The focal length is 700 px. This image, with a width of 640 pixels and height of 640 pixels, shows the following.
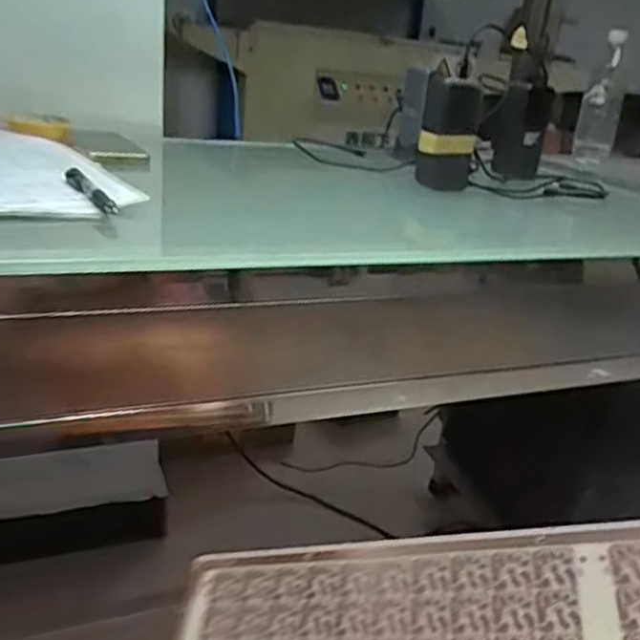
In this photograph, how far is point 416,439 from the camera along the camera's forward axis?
1.601 meters

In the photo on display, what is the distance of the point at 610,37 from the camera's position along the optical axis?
1.279 metres

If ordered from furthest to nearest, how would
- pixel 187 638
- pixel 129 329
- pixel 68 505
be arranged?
1. pixel 68 505
2. pixel 129 329
3. pixel 187 638

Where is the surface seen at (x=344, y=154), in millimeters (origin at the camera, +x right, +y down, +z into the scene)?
(39, -267, 1135)

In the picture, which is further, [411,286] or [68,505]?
[68,505]

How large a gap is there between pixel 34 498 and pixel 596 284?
0.942 m

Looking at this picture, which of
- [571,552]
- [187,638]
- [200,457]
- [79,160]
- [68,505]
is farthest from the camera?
[200,457]

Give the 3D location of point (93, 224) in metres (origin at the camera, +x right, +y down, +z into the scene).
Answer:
(-0.192, -0.080, 0.597)

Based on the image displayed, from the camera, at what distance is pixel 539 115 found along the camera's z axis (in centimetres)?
103.2

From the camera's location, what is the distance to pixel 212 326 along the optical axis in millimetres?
573

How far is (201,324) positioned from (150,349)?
4.9cm

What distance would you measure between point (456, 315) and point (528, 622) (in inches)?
17.62

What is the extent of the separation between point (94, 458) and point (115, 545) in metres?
0.293

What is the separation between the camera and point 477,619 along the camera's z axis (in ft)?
0.851

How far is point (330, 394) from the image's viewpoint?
63.5 cm

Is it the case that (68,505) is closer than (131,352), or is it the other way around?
(131,352)

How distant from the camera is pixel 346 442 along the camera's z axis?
5.236 feet

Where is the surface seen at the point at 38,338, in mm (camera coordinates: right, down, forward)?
(-209, 14, 522)

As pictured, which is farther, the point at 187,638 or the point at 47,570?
the point at 47,570

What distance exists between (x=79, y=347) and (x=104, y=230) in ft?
0.369

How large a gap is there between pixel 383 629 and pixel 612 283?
1.823 feet

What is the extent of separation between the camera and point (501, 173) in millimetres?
1074

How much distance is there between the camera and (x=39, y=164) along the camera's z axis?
70.8 cm
